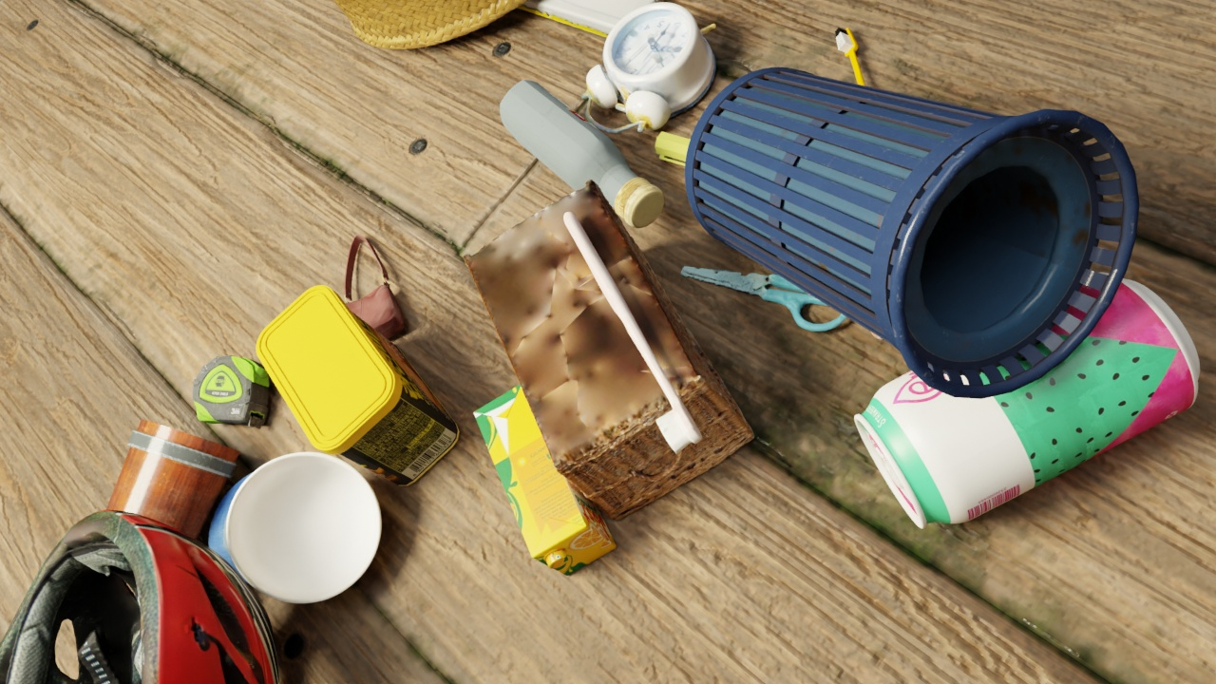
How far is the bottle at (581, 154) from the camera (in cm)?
69.3
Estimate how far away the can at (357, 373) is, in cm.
65.3
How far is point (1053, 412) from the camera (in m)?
0.45
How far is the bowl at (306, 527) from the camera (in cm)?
63.2
